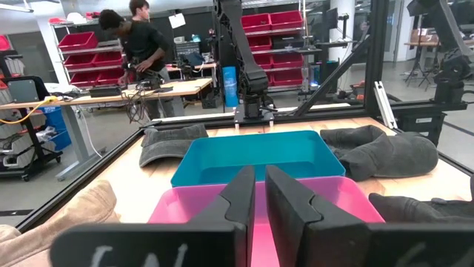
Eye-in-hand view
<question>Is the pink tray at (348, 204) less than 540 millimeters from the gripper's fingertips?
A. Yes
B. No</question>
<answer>A</answer>
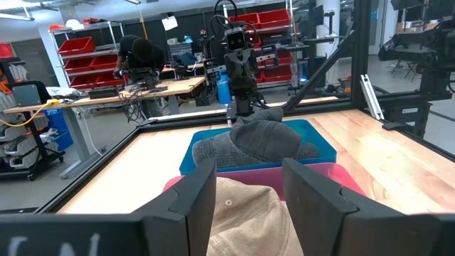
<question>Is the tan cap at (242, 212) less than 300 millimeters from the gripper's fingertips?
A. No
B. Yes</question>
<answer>B</answer>
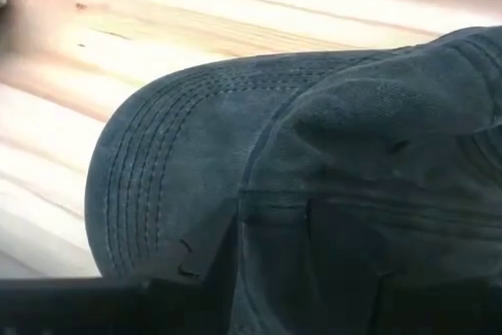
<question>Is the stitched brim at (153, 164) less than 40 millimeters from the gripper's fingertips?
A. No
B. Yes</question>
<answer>A</answer>
